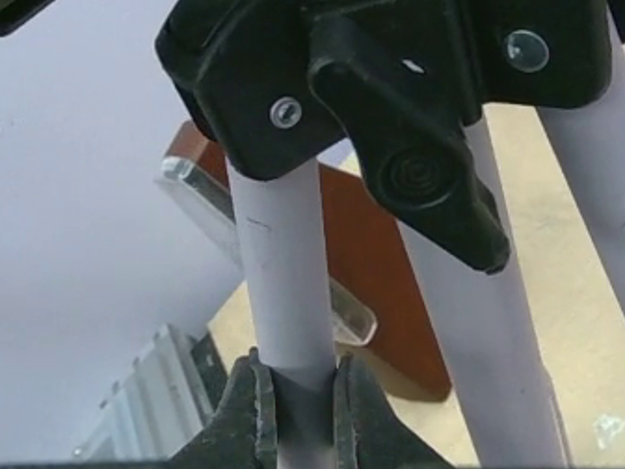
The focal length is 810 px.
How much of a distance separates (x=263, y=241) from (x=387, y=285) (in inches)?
12.82

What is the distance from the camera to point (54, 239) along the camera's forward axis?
64.7cm

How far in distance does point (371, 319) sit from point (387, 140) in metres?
0.343

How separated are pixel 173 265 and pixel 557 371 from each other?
1.209 ft

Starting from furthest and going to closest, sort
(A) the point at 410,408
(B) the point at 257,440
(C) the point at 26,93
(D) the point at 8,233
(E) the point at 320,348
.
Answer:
(D) the point at 8,233 > (C) the point at 26,93 > (A) the point at 410,408 > (E) the point at 320,348 > (B) the point at 257,440

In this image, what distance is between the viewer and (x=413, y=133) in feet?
0.331

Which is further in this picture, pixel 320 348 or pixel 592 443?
pixel 592 443

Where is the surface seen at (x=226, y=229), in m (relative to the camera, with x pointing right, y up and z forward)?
(-0.044, 0.003, 0.417)

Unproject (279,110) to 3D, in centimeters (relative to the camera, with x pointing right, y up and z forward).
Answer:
(-0.4, 1.7, 11.0)

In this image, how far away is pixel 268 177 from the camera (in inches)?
4.49

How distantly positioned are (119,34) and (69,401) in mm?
332

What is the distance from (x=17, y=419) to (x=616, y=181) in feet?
2.259

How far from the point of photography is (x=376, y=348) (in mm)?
441

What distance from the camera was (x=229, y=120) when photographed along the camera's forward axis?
10.9 cm

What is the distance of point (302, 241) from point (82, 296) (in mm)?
593

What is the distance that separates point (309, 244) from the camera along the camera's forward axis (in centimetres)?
12.3

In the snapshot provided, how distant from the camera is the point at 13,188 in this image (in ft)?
2.018

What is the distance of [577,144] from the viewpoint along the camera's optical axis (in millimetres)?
115

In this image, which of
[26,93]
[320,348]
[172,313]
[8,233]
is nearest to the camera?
[320,348]

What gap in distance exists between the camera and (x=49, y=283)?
664 millimetres

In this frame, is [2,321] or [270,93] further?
[2,321]

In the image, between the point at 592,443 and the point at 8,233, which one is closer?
the point at 592,443

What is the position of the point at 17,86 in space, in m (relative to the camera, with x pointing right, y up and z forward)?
(-0.213, 0.107, 0.580)
